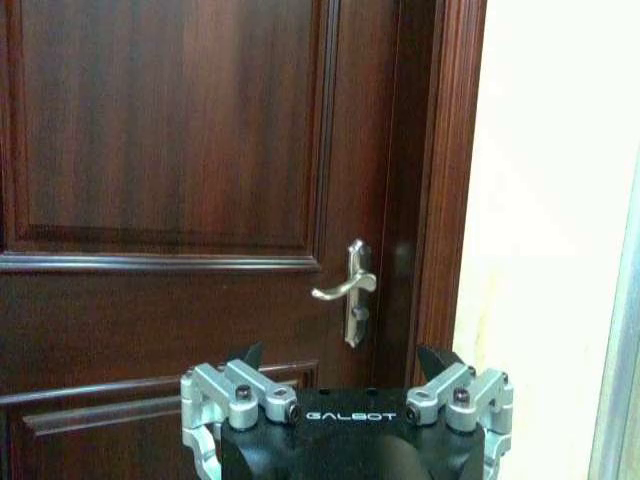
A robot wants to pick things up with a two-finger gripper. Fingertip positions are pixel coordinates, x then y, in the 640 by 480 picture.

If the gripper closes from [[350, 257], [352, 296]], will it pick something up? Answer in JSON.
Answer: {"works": true}

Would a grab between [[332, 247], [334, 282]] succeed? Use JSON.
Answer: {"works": false, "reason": "finger_hits_object"}

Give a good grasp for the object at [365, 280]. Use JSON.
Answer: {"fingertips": [[341, 260], [342, 301]]}

